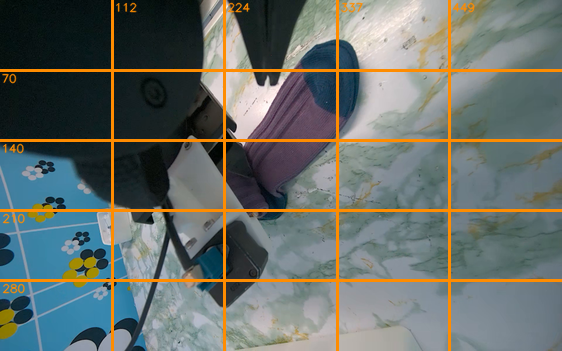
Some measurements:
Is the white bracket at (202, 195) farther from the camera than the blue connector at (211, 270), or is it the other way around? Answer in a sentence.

That would be the white bracket.

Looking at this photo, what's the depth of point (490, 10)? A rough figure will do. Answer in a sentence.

Its depth is about 13 cm.

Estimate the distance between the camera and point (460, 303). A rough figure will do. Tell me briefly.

16 cm or so.

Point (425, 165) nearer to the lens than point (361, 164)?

yes

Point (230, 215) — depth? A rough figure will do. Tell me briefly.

About 11 cm.

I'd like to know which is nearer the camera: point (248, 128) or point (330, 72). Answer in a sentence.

Point (330, 72) is nearer.

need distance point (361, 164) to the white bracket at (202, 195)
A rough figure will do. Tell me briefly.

Somewhere around 15 cm.

